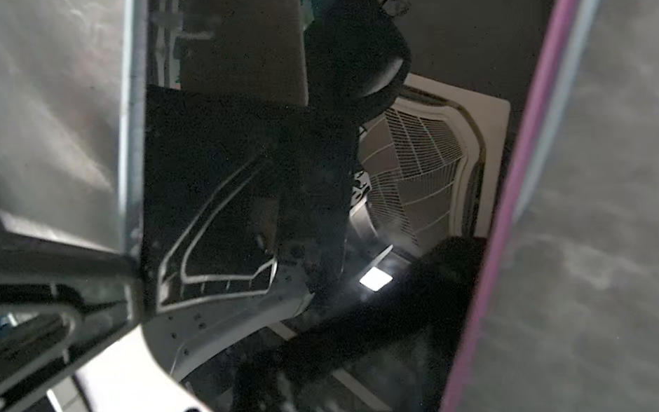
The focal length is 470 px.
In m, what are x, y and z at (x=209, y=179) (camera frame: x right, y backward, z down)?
(-0.025, -0.098, -0.006)

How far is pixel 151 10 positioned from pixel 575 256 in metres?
0.088

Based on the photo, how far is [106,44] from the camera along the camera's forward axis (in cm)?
10.6

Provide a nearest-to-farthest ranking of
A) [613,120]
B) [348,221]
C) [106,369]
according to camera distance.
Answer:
[613,120]
[348,221]
[106,369]

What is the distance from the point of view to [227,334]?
109 mm

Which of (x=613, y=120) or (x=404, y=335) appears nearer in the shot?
(x=613, y=120)

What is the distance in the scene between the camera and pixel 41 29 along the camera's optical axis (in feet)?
0.374

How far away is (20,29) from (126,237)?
0.064 meters

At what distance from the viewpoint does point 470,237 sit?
3.31 inches

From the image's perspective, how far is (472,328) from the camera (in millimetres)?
88

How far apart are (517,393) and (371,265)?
0.033 m

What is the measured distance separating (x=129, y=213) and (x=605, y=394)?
0.311 feet

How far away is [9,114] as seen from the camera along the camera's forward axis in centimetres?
13.0

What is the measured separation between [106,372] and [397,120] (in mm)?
119

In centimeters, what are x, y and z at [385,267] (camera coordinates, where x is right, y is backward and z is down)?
(1.1, -9.2, 1.0)

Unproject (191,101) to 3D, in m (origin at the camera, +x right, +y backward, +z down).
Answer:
(-0.028, -0.094, -0.020)

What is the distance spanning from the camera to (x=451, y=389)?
92mm

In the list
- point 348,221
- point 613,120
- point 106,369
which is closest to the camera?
point 613,120

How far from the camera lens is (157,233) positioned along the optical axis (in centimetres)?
10.2

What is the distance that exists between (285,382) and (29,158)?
0.095 meters

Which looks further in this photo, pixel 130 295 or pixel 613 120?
pixel 130 295

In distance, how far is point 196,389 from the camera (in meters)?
0.118

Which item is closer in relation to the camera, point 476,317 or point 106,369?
point 476,317
